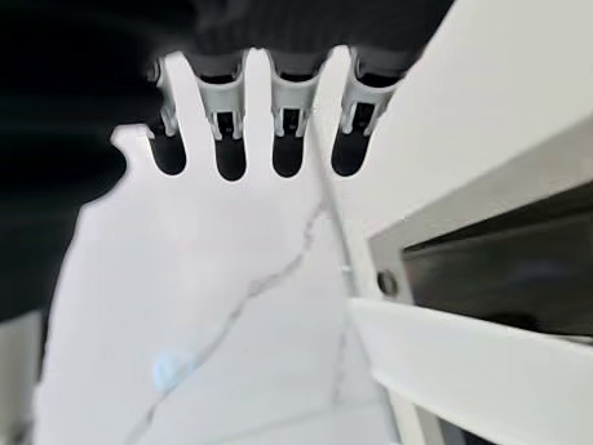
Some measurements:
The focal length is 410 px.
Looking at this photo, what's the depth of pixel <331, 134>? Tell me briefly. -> Close to 51.1 cm.
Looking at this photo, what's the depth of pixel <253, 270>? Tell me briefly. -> Close to 48.4 cm.
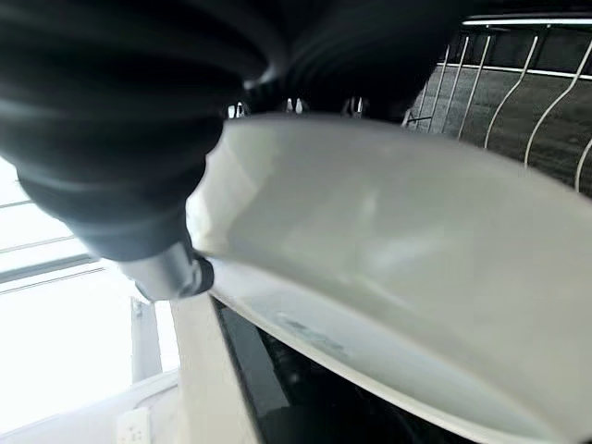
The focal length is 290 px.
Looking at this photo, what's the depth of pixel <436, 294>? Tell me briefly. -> Close to 7.1 cm.
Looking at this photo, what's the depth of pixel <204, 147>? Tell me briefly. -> Close to 6.3 cm.
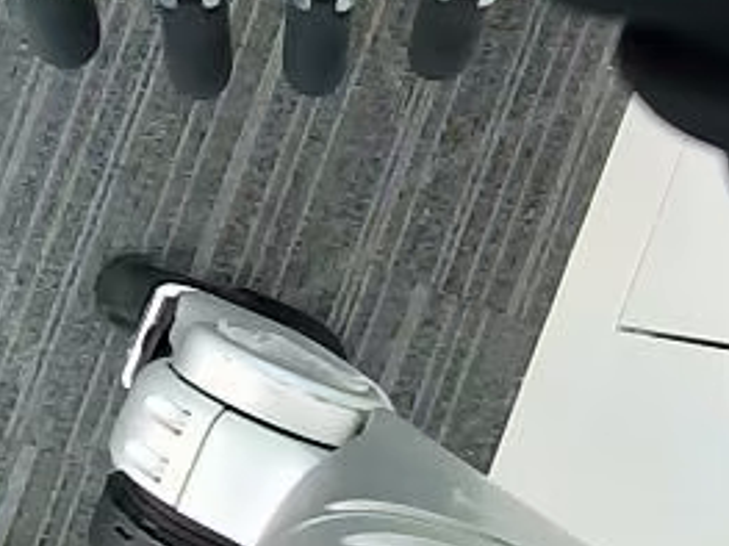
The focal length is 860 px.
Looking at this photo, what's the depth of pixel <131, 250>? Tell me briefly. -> Close to 60.1 cm.
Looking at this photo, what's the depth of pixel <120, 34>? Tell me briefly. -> Close to 58.9 cm.
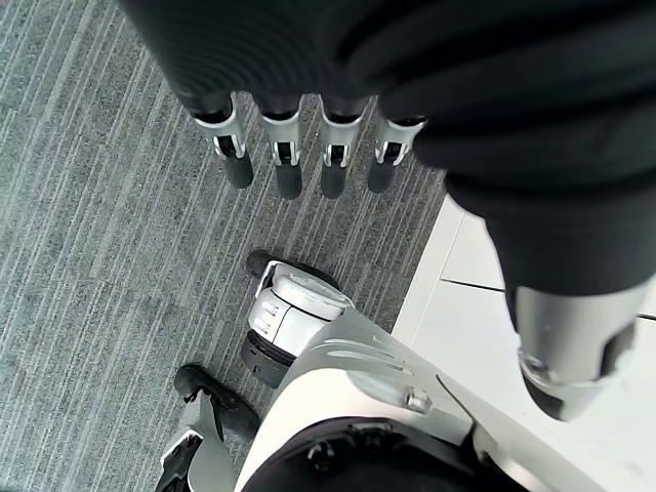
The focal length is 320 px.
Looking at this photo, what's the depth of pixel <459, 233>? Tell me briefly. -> Close to 56.2 cm.
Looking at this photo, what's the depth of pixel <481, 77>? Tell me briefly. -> Close to 5.4 cm.
